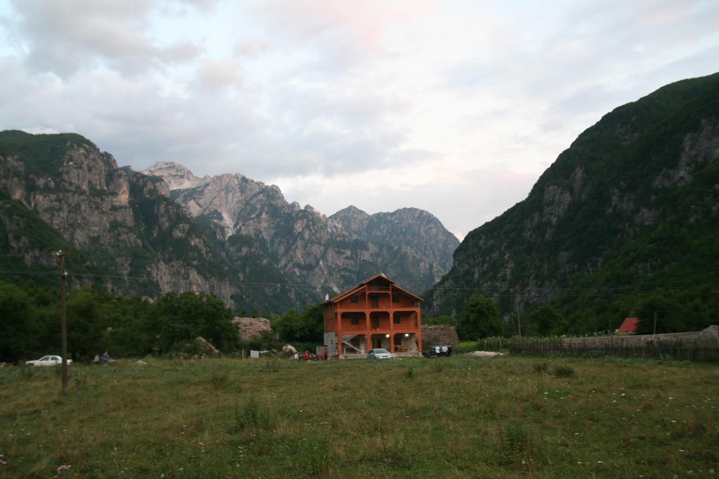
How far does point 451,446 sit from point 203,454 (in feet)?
18.7

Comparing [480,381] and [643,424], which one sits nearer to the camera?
[643,424]

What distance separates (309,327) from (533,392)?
60.2 meters

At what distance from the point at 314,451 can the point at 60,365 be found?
3552 centimetres

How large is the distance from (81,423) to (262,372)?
17.3m

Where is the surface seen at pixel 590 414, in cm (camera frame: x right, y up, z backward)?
(636, -480, -1424)

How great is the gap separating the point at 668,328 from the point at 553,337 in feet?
65.3

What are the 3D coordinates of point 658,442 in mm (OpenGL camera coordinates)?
(6402, -4352, -11086)

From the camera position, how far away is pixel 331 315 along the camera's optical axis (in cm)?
6806

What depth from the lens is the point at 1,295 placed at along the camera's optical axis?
50000mm

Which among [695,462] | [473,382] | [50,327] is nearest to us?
[695,462]

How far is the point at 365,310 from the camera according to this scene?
6531cm

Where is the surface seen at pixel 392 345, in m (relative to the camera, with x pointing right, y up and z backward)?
(4.16, -13.44, -65.56)

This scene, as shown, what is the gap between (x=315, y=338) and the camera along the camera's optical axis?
7669 centimetres

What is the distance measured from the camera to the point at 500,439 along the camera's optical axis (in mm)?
11570

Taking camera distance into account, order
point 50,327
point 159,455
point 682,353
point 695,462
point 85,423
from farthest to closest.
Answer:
point 50,327 → point 682,353 → point 85,423 → point 159,455 → point 695,462

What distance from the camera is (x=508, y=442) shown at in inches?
441

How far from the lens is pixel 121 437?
564 inches

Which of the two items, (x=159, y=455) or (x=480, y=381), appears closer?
(x=159, y=455)

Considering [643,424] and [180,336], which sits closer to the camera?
[643,424]

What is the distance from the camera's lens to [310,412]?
16812 millimetres

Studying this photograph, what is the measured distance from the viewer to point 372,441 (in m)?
12.2

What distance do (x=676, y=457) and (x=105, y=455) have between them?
12501mm
